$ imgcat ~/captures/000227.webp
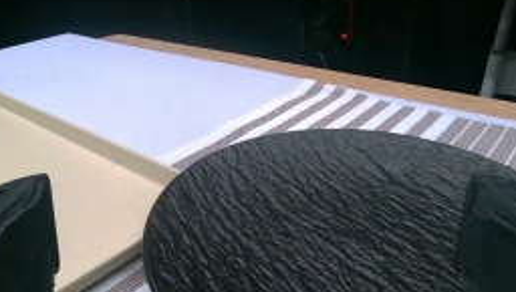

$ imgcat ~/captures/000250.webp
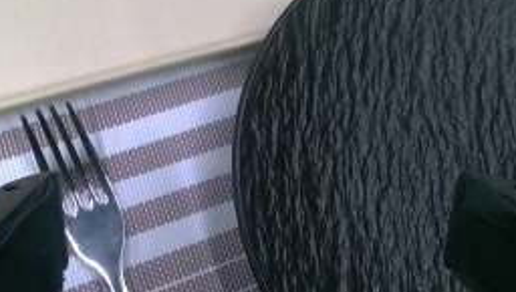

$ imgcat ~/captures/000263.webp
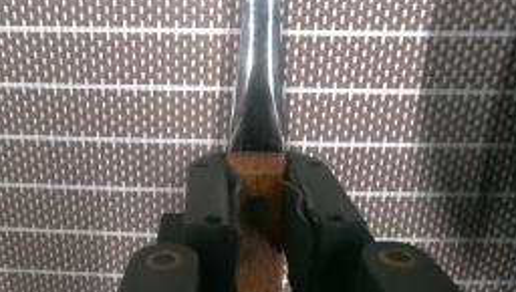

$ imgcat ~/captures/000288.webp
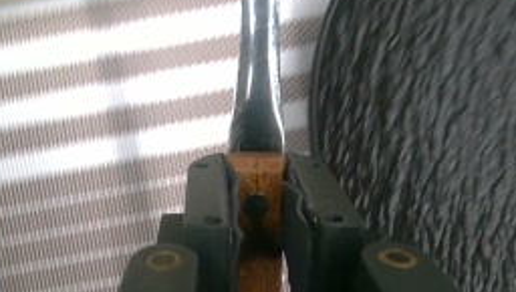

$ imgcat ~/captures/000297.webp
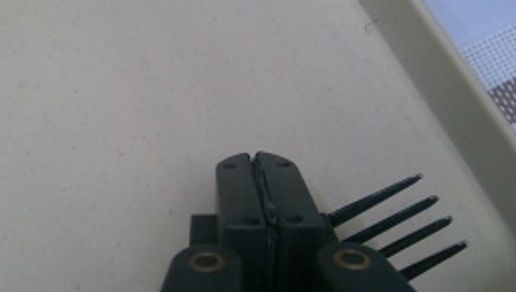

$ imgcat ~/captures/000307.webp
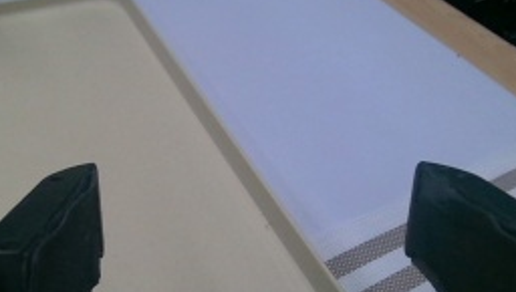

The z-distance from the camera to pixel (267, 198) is 10 inches.
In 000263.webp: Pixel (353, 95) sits 4 inches from the camera.
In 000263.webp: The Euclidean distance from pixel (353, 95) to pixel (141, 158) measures 2 inches.
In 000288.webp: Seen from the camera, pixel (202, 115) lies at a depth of 7 inches.
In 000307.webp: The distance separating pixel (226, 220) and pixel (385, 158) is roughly 5 inches.
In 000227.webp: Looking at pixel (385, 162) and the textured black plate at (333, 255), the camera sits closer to the textured black plate at (333, 255).
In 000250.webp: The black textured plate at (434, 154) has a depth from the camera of 8 inches.
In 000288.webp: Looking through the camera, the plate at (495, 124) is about 8 inches away.
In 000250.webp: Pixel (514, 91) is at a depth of 8 inches.
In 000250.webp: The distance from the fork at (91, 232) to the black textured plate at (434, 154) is 6 inches.
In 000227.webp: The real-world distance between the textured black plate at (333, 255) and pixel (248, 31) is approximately 64 inches.
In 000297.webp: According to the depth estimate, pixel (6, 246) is 4 inches from the camera.
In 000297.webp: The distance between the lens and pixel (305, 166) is 5 inches.
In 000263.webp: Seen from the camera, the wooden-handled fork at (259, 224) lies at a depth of 4 inches.
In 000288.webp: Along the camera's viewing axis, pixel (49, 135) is 7 inches out.
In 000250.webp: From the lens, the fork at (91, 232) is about 7 inches away.
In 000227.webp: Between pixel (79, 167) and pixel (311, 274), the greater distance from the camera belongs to pixel (79, 167).
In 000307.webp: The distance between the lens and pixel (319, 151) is 12 inches.
